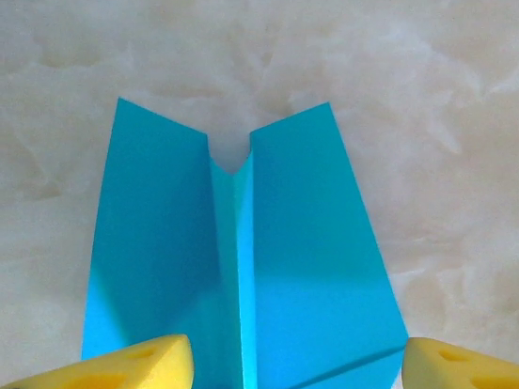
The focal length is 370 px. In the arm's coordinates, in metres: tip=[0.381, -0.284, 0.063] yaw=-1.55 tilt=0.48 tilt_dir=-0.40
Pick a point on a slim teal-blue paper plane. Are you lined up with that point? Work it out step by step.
Slim teal-blue paper plane: pixel (256, 261)
Going straight down, the gripper lands at: (272, 309)
Gap right in the picture: about -0.007 m
Gap up in the picture: about 0.018 m
Picture right, in the arm's axes = (cos(yaw), sin(yaw)) = (cos(-1.55), sin(-1.55)) = (0.021, -1.000)
Picture up, in the arm's axes = (-sin(yaw), cos(yaw)) = (1.000, 0.021)
Move = gap right * picture right + gap up * picture up = -0.007 * (0.021, -1.000) + 0.018 * (1.000, 0.021) = (0.018, 0.007) m
Target = tip + move = (0.381, -0.284) + (0.018, 0.007) = (0.399, -0.277) m
Length of the move = sqrt(0.018^2 + 0.007^2) = 0.019 m
Lined up (within 0.02 m)? 0.019 < 0.02, so yes
